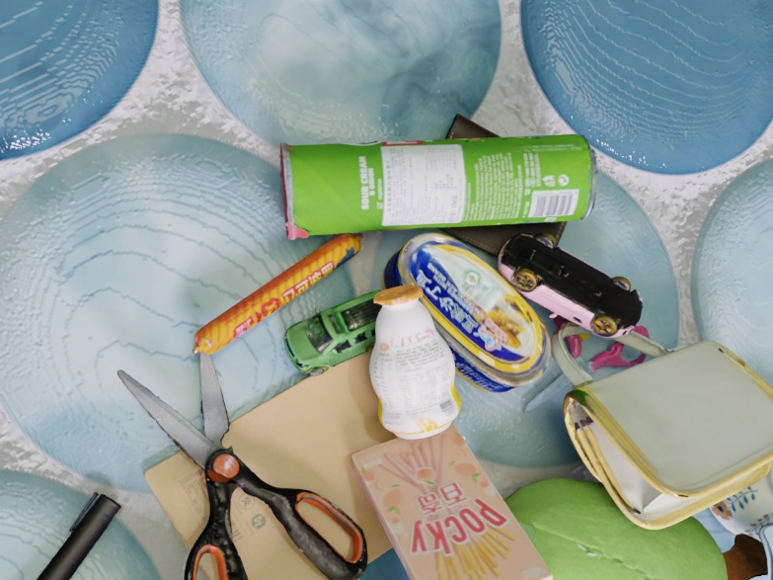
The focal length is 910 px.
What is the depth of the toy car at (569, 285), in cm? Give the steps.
Edges: (500, 250), (638, 322)
Real size across the view ≈ 12.4 cm
Size in the image = sqrt((638 - 500)^2 + (322 - 250)^2) = 156 px
Distance = focal length * real size / size in the image = 910 * 12.4 / 156 = 72.3 cm
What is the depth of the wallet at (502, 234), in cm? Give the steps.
Edges: (455, 116), (556, 244)
Real size across the view ≈ 13.6 cm
Size in the image = sqrt((556 - 455)^2 + (244 - 116)^2) = 163 px
Distance = focal length * real size / size in the image = 910 * 13.6 / 163 = 75.9 cm
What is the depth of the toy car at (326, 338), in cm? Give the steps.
Edges: (287, 350), (380, 309)
Real size across the view ≈ 7.7 cm
Size in the image = sqrt((380 - 287)^2 + (350 - 309)^2) = 102 px
Distance = focal length * real size / size in the image = 910 * 7.7 / 102 = 68.7 cm
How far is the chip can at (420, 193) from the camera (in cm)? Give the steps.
Edges: (284, 191), (594, 179)
Real size across the view ≈ 23.9 cm
Size in the image = sqrt((594 - 284)^2 + (191 - 179)^2) = 310 px
Distance = focal length * real size / size in the image = 910 * 23.9 / 310 = 70.2 cm
